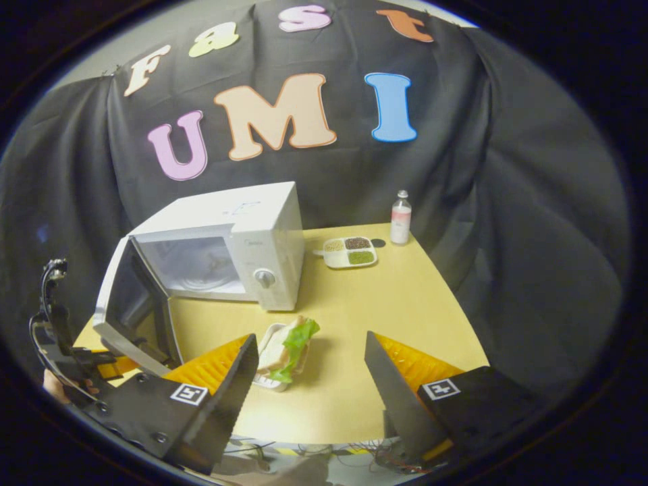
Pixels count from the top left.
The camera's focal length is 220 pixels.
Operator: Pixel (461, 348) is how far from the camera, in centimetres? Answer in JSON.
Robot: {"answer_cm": 32.2}
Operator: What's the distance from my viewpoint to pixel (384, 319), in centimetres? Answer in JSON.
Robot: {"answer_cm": 43.2}
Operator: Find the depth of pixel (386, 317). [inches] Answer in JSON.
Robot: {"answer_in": 17.2}
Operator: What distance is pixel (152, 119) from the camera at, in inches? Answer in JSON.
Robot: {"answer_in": 19.3}
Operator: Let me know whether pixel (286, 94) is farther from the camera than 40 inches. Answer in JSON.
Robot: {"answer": false}
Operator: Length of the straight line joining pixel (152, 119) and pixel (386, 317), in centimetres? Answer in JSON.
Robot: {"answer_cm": 108.8}
